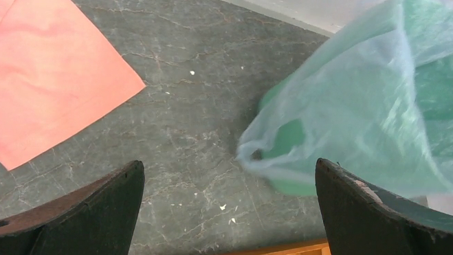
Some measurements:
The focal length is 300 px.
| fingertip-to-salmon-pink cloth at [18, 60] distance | 300 mm. |
